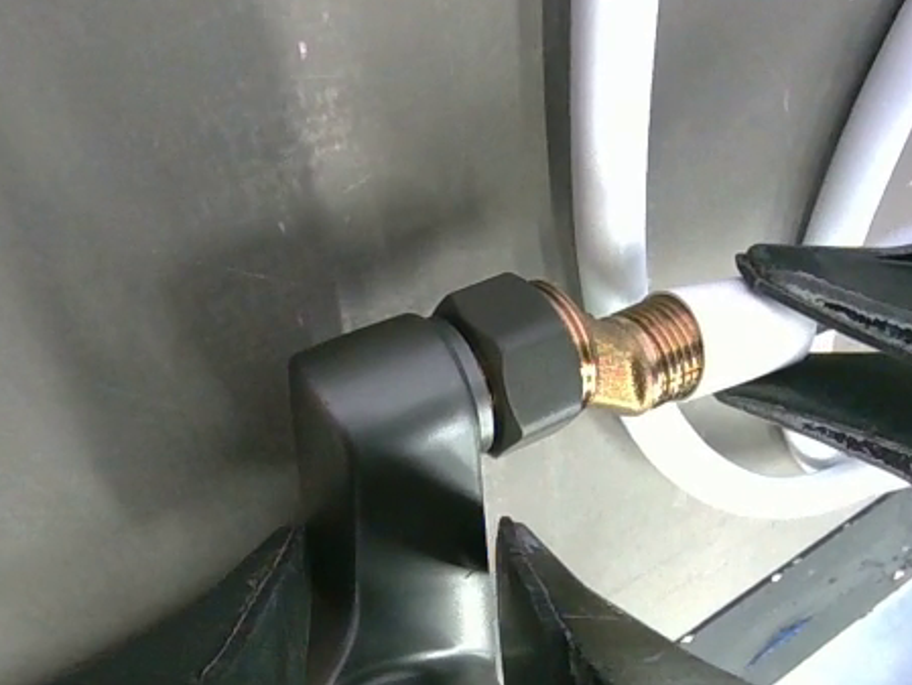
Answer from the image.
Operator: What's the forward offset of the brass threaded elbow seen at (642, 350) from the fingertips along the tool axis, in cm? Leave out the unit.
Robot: 2.3
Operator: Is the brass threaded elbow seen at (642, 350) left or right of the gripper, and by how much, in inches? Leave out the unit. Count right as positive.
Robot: 1.7
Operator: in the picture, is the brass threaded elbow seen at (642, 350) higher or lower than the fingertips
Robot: higher
